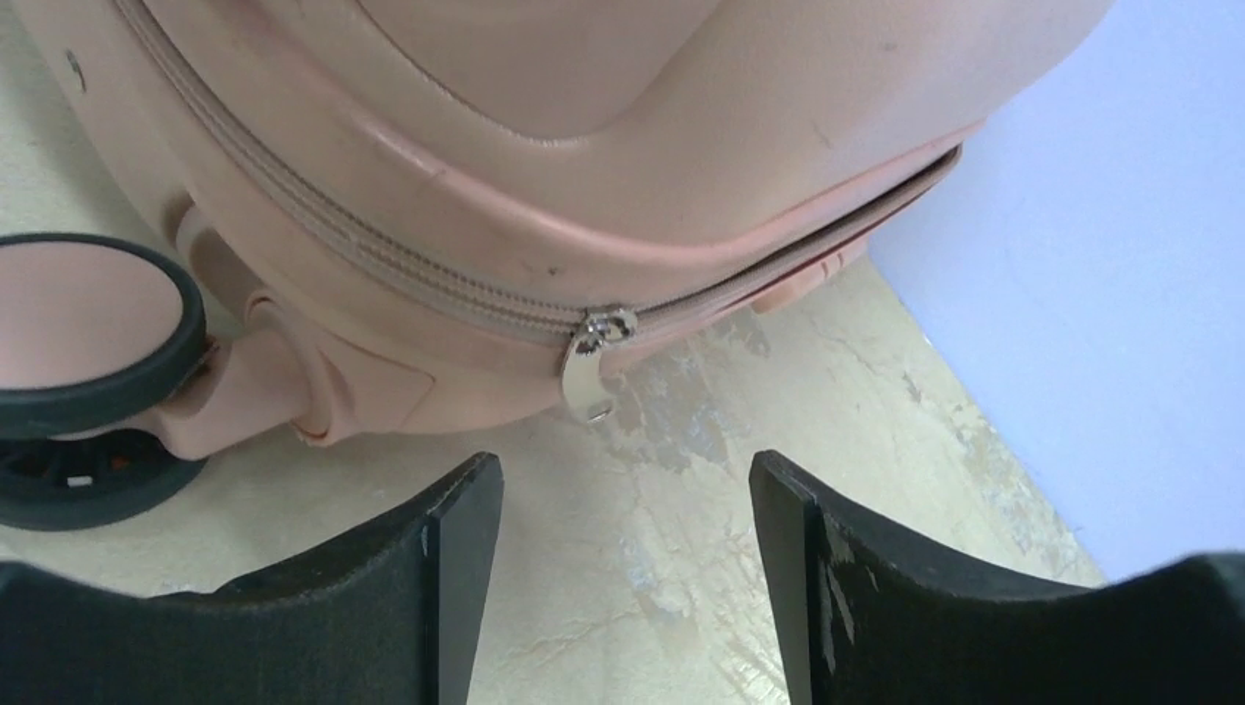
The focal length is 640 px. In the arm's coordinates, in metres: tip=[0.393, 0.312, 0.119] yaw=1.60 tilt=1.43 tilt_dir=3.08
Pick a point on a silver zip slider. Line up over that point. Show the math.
Silver zip slider: pixel (607, 326)
Going straight down, the gripper lands at: (462, 573)
Error right in the picture ≈ -0.015 m (measured parallel to the ground, though from here the point appears right of the landing spot)
Error up in the picture ≈ 0.028 m
Picture right, in the arm's axes = (cos(yaw), sin(yaw)) = (cos(1.60), sin(1.60)) = (-0.029, 1.000)
Picture up, in the arm's axes = (-sin(yaw), cos(yaw)) = (-1.000, -0.029)
Move = error right × picture right + error up × picture up = -0.015 × (-0.029, 1.000) + 0.028 × (-1.000, -0.029) = (-0.028, -0.016) m
New position = tip + move = (0.393, 0.312) + (-0.028, -0.016) = (0.365, 0.296) m
Length of the move = √((-0.028)² + (-0.016)²) = 0.032 m
Already lined up (within 0.02 m)? 0.032 ≥ 0.02, so no
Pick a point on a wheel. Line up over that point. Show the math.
Wheel: pixel (102, 304)
Going straight down, the gripper lands at: (462, 573)
Error right in the picture ≈ -0.112 m
Error up in the picture ≈ 0.027 m
Picture right, in the arm's axes = (cos(yaw), sin(yaw)) = (cos(1.60), sin(1.60)) = (-0.029, 1.000)
Picture up, in the arm's axes = (-sin(yaw), cos(yaw)) = (-1.000, -0.029)
Move = error right × picture right + error up × picture up = -0.112 × (-0.029, 1.000) + 0.027 × (-1.000, -0.029) = (-0.024, -0.113) m
New position = tip + move = (0.393, 0.312) + (-0.024, -0.113) = (0.369, 0.199) m
Length of the move = √((-0.024)² + (-0.113)²) = 0.116 m
Already lined up (within 0.02 m)? 0.116 ≥ 0.02, so no
